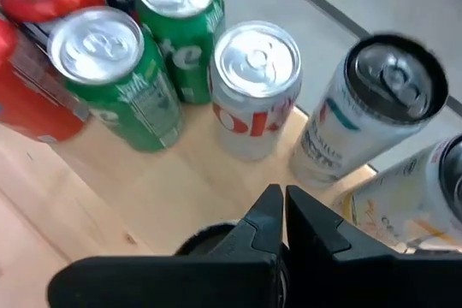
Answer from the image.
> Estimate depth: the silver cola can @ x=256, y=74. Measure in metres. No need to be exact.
0.17 m
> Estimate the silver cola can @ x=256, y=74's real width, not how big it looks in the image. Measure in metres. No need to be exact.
0.06 m
